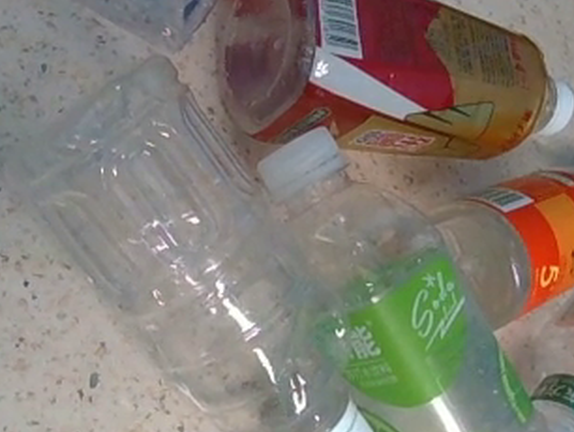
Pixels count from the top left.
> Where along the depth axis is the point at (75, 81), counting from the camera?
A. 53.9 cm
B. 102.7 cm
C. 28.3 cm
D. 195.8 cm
C
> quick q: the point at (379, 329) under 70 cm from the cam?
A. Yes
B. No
A
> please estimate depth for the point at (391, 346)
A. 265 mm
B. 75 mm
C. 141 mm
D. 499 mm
A
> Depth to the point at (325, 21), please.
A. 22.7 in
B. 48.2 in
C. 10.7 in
C
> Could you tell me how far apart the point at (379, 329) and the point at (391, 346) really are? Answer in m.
0.007 m
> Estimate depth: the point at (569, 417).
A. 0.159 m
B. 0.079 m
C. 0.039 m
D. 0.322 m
D
